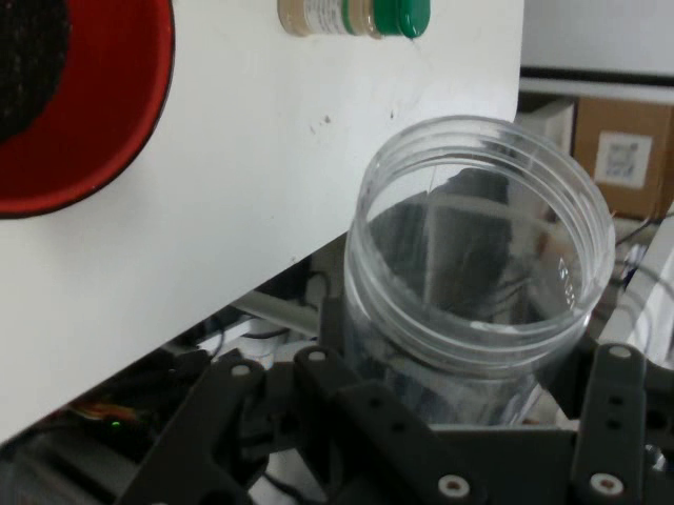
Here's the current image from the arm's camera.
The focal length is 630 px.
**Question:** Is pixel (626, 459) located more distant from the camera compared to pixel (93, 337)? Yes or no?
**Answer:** No.

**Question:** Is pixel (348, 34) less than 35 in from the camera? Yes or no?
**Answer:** Yes.

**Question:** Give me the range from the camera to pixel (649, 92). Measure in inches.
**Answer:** 35.4 in.

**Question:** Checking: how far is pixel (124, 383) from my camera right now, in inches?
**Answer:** 28.5 in.

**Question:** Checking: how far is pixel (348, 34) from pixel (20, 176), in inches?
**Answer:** 9.3 in.

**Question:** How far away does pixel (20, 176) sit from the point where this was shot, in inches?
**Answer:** 11.1 in.

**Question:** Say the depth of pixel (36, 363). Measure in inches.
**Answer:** 13.9 in.

